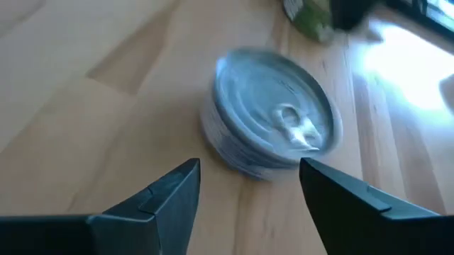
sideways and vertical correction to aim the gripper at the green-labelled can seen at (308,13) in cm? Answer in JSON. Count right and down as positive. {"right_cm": 6.8, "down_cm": -8.5}
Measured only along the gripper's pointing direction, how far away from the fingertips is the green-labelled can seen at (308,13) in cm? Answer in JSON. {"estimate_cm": 17.0}
